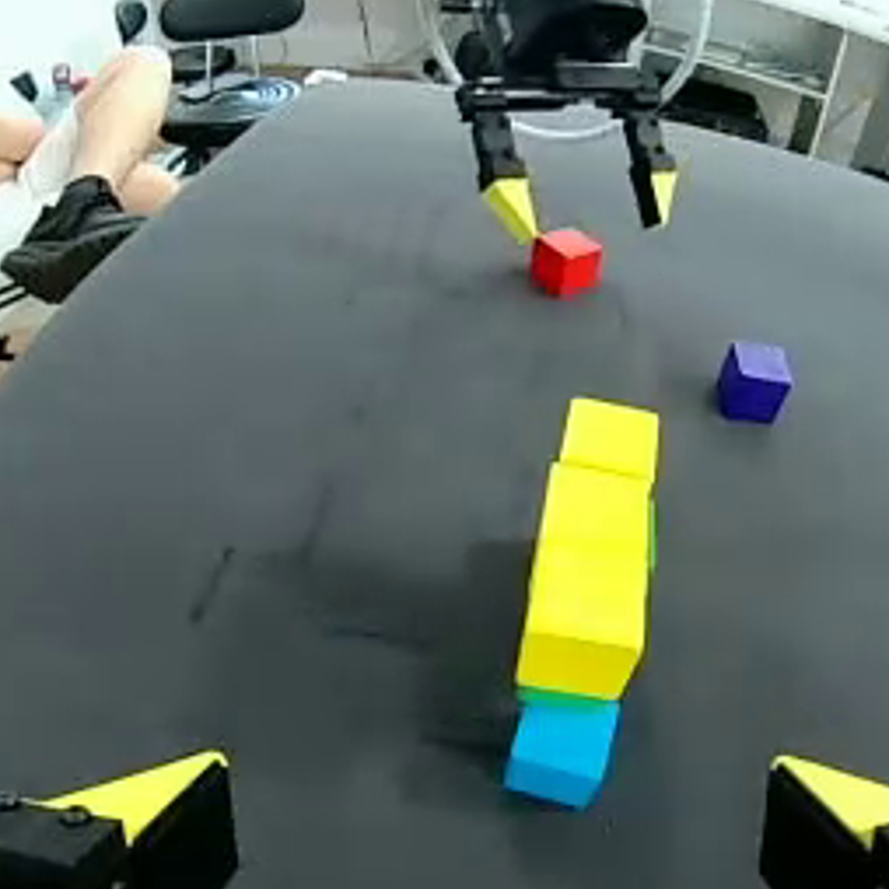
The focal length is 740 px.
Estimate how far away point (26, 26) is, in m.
1.600
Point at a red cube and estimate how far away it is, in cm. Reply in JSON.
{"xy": [568, 257], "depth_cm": 42.7}
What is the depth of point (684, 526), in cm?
33.3
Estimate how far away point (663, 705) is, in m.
0.272
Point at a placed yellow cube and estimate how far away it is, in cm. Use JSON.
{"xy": [596, 509], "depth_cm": 21.7}
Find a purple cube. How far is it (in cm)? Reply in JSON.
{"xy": [754, 379], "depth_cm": 36.5}
